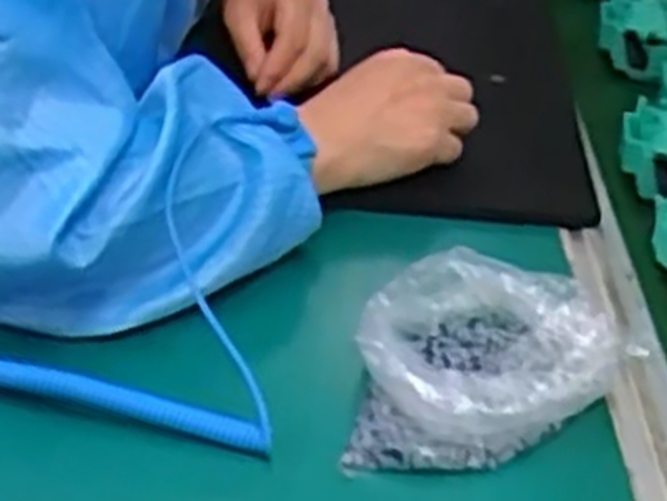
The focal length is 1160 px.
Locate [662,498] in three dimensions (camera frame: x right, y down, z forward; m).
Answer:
(0.146, 0.110, 0.508)

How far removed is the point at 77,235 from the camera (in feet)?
1.667

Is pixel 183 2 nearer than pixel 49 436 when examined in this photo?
No

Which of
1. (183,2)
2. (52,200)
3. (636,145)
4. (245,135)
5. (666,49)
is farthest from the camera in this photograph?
(666,49)

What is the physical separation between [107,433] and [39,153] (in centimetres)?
12.5

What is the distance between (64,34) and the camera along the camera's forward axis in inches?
20.45

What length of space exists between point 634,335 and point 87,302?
0.893 ft

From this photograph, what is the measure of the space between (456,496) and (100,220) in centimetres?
19.6

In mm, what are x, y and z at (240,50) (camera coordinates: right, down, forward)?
(-59, -126, 732)

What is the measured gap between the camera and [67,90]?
51.5 cm

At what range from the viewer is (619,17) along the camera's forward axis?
2.780ft

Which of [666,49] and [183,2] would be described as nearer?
[183,2]

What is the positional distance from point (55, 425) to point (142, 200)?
0.348ft

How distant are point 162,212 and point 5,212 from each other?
0.223 ft

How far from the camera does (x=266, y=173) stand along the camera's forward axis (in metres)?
0.572

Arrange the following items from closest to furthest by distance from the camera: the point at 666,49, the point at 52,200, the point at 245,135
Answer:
the point at 52,200
the point at 245,135
the point at 666,49

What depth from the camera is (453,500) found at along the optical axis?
502 mm

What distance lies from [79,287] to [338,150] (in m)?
0.164

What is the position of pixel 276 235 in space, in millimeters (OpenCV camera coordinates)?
(-28, -8, 580)

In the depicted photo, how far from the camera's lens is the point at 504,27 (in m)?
0.938

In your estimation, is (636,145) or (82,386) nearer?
(82,386)

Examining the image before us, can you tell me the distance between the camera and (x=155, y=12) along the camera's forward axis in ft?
1.987

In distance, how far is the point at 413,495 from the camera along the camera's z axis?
0.502m
